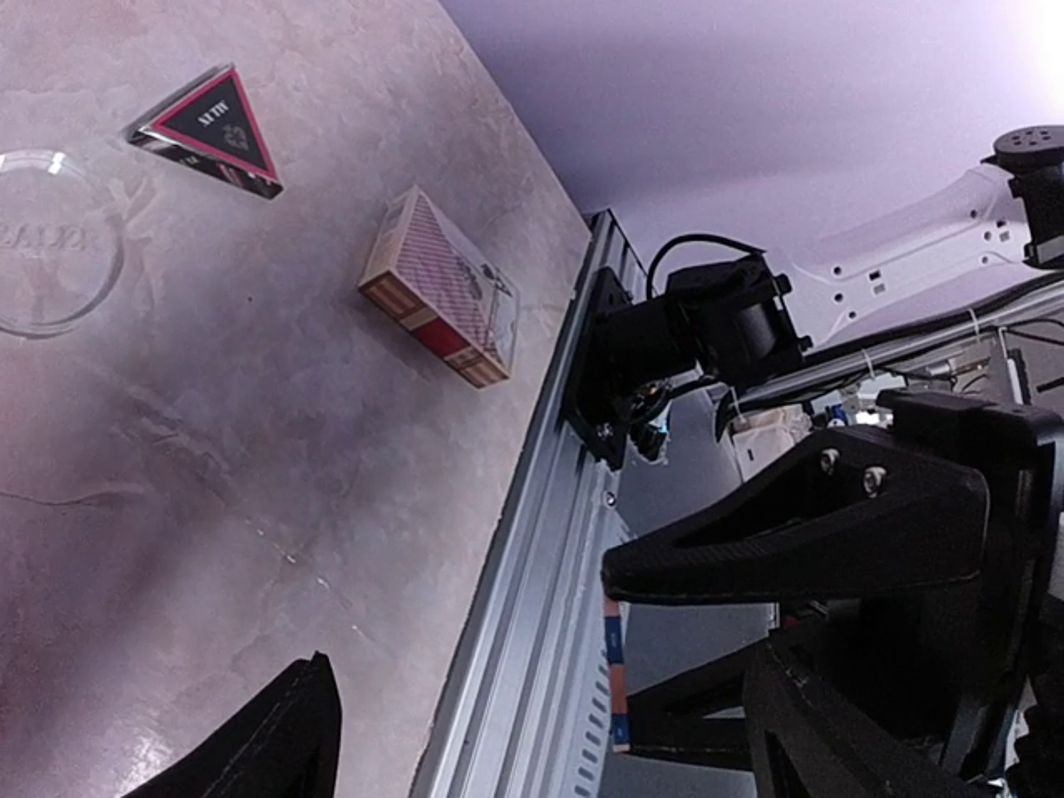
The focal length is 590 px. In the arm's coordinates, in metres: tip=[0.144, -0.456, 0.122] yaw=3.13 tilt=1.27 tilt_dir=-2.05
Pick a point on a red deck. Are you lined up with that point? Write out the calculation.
Red deck: at (441, 288)
Spot straight below the gripper: (231, 683)
Offset right in the picture ≈ 0.055 m
Offset up in the picture ≈ 0.184 m
Picture right, in the arm's axes = (cos(yaw), sin(yaw)) = (cos(3.13), sin(3.13)) = (-1.000, 0.012)
Picture up, in the arm's axes = (-sin(yaw), cos(yaw)) = (-0.012, -1.000)
Move = offset right × picture right + offset up × picture up = 0.055 × (-1.000, 0.012) + 0.184 × (-0.012, -1.000) = (-0.057, -0.183) m
Goal = tip + move = (0.144, -0.456) + (-0.057, -0.183) = (0.087, -0.639) m
Distance to move = √((-0.057)² + (-0.183)²) = 0.192 m
Lined up (within 0.02 m)? 0.192 ≥ 0.02, so no
